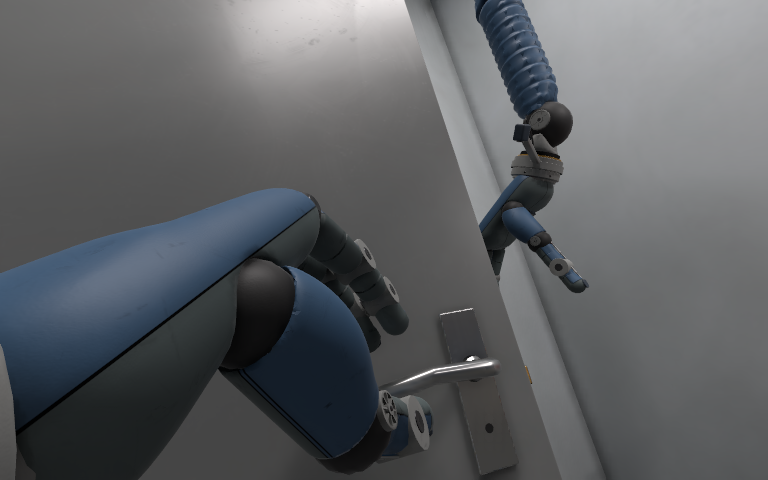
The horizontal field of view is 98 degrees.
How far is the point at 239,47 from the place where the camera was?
461 mm

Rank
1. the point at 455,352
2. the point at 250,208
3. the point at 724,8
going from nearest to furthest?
the point at 250,208, the point at 455,352, the point at 724,8

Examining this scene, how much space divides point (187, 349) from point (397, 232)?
1.052 feet

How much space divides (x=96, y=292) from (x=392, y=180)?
36.7 centimetres

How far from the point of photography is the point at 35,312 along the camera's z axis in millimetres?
63

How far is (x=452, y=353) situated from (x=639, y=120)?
89.2 cm

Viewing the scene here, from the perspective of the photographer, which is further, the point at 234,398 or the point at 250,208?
the point at 234,398

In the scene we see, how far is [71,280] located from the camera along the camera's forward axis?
7.1 cm

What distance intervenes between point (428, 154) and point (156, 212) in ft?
1.068

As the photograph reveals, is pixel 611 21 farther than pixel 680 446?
Yes

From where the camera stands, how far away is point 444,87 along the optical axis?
1261 mm

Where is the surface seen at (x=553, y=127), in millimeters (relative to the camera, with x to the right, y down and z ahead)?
(291, -193, 573)

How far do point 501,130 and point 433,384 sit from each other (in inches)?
43.93

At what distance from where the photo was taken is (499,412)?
1.084 ft

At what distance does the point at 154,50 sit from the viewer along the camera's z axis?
1.423 ft

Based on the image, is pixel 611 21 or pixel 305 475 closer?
pixel 305 475

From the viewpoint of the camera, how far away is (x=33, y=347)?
0.060 metres

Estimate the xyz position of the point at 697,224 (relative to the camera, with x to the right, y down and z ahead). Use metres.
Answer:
(0.715, -0.035, 0.762)

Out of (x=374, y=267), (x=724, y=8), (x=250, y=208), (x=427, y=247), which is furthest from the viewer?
(x=724, y=8)

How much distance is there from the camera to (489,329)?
36.7 centimetres

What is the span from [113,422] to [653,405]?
1085 mm

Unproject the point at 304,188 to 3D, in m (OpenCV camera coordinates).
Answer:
(-0.094, -0.061, 0.394)

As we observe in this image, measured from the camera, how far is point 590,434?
911 mm
